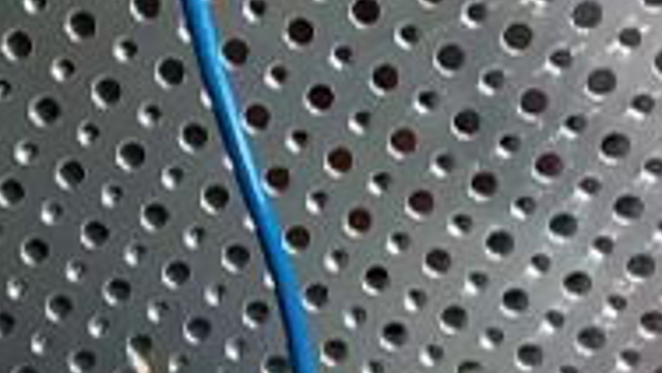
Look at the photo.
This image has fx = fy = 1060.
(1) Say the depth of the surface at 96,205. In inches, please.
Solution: 12.9 in
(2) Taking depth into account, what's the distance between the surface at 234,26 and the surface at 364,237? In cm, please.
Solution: 7.5 cm
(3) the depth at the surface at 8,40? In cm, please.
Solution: 31.6 cm
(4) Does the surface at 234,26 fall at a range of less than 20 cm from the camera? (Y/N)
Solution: N
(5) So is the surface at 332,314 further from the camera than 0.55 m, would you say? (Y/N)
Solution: N
